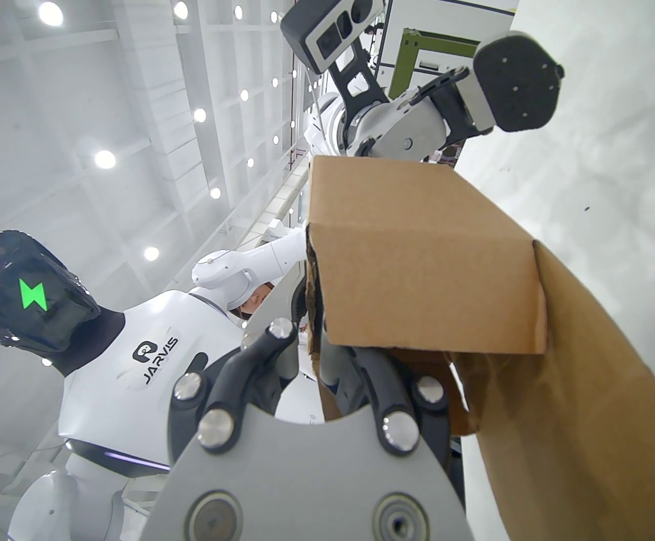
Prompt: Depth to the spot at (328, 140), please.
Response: 28.3 cm.

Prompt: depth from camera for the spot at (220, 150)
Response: 481.3 cm.

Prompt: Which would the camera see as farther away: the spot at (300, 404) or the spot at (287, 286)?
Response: The spot at (300, 404).

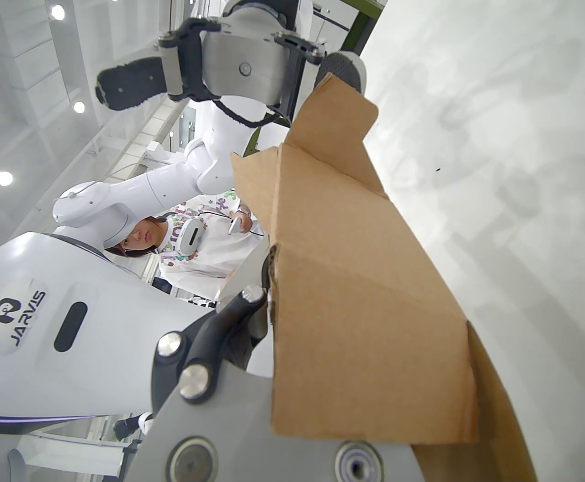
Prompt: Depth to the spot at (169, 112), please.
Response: 525.0 cm.

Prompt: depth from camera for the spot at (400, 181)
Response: 28.5 cm.

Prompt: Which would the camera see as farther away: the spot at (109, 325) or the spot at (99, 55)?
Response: The spot at (99, 55).

